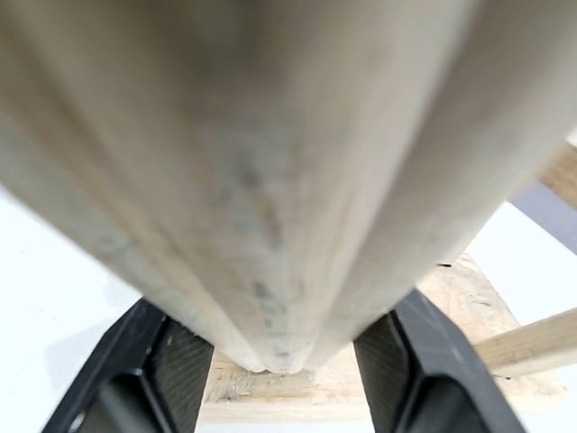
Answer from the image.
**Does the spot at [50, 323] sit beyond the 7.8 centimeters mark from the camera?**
Yes.

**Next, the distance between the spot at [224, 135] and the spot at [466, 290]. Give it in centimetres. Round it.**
I get 19 centimeters.

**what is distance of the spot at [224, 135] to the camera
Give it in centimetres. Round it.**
The spot at [224, 135] sits about 3 centimeters away.

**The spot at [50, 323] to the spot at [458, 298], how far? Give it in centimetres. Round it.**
Just about 24 centimeters.

